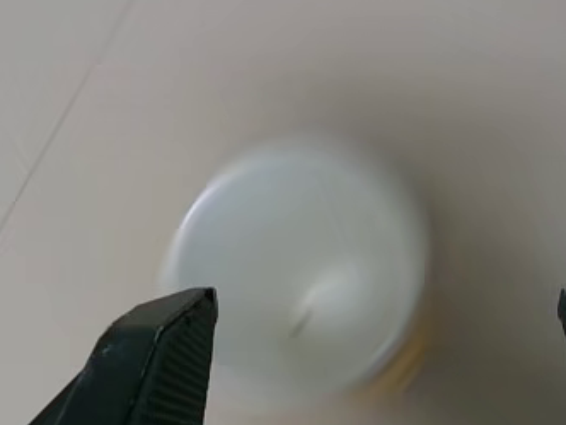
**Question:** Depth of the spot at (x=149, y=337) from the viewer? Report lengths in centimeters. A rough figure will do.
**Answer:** Roughly 8 centimeters

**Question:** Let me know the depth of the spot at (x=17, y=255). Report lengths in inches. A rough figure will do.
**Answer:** Roughly 13 inches

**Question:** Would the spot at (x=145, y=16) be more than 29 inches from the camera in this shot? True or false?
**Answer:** False

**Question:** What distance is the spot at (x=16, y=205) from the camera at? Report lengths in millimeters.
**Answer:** Roughly 348 millimeters

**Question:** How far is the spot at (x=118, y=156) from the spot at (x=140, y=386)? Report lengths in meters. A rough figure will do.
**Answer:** Roughly 0.28 meters

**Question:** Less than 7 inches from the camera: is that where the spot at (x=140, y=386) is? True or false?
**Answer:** True

